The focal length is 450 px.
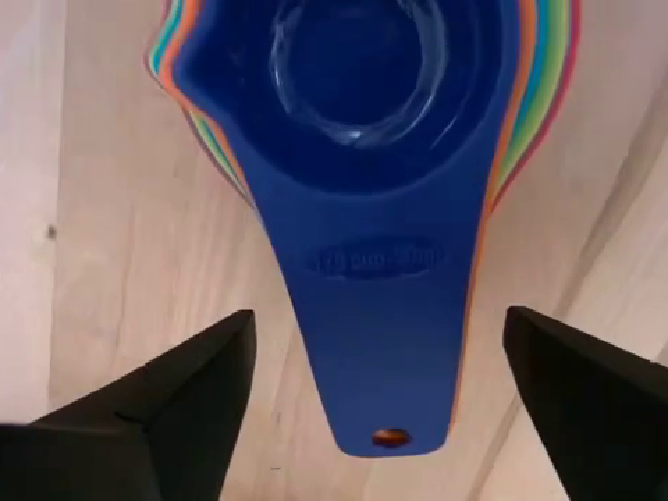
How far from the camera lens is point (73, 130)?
0.500 ft

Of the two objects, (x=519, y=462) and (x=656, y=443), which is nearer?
(x=656, y=443)

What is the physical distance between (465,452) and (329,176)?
0.15m

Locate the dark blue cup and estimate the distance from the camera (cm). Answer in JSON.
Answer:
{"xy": [383, 153], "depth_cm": 8.5}

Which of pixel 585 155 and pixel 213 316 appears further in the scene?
pixel 213 316

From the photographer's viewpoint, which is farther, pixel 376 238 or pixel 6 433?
pixel 376 238

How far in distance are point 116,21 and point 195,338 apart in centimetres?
11.1

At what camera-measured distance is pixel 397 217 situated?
8.6cm

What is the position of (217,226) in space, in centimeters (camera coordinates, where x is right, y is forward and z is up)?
(-4.1, 16.1, 0.9)

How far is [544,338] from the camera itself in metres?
0.09

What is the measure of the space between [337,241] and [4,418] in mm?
189

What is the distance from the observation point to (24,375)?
0.18 meters

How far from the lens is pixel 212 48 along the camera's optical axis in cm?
7.8

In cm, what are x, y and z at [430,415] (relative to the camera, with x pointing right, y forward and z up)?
(2.4, 11.1, -4.1)

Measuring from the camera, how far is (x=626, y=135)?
0.475 feet

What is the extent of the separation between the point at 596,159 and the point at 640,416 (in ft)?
0.36

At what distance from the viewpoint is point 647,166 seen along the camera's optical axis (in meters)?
0.15

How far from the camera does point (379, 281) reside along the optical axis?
0.09 metres
